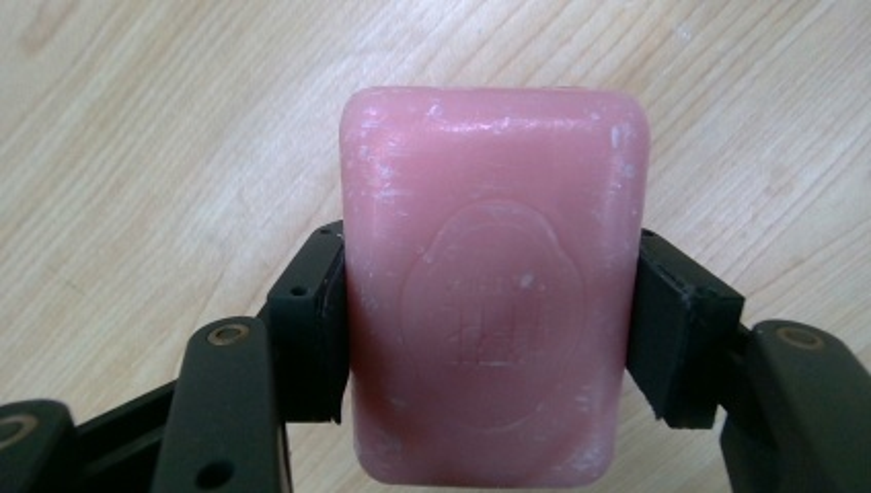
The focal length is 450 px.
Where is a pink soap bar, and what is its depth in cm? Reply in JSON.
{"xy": [494, 173], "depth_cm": 7.5}
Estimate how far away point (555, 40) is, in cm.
13.7
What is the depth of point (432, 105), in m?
0.075
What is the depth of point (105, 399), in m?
0.165
